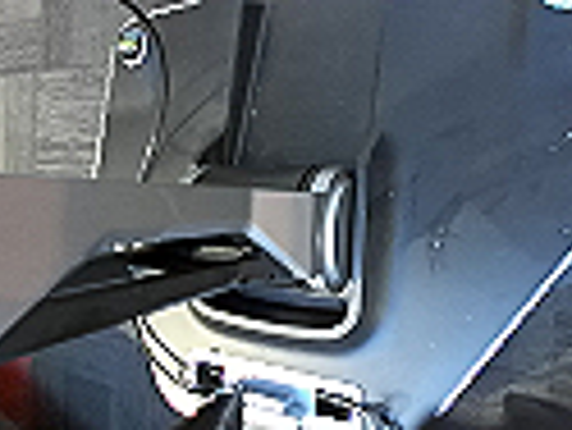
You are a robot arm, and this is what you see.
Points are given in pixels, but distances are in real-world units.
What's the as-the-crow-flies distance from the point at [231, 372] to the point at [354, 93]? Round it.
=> 37cm
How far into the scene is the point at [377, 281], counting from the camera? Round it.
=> 41cm
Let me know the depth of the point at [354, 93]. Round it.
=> 48cm
